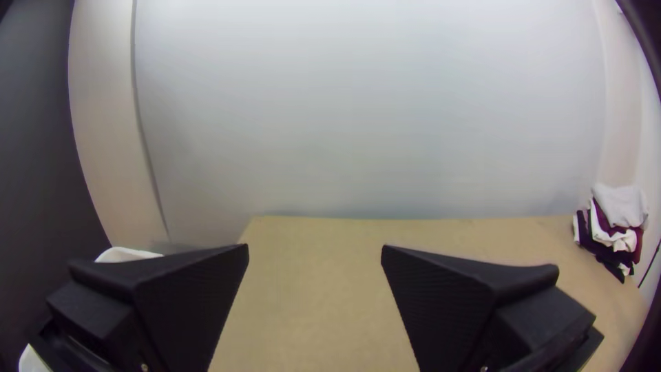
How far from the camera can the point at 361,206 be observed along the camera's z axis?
2.098ft

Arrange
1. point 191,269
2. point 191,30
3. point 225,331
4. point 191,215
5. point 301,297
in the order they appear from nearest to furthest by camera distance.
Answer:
1. point 191,269
2. point 225,331
3. point 301,297
4. point 191,30
5. point 191,215

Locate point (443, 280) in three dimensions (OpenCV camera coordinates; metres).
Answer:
(0.040, 0.028, 0.062)

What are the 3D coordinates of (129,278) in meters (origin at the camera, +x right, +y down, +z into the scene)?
(-0.044, 0.021, 0.042)

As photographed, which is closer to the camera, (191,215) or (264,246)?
(264,246)

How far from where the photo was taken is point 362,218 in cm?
65.5

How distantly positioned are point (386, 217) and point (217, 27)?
2.290ft

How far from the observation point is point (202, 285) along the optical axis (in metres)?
0.068

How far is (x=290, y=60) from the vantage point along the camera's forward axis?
50.6cm

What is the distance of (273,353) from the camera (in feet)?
0.932

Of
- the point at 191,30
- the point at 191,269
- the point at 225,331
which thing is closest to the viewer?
the point at 191,269

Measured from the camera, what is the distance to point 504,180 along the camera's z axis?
554 mm

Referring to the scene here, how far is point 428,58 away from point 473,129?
0.219 metres

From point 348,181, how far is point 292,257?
24.8cm

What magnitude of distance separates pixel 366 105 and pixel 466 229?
16.09 inches

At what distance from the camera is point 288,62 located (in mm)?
508

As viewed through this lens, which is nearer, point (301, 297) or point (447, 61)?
point (301, 297)

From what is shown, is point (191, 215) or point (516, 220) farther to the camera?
point (191, 215)

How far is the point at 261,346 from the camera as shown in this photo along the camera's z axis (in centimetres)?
29.4

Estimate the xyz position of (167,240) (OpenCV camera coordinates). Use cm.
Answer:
(-58.1, 19.6, 80.4)

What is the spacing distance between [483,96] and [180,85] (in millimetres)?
833

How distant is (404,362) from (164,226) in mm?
878

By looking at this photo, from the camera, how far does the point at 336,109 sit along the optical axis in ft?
1.785
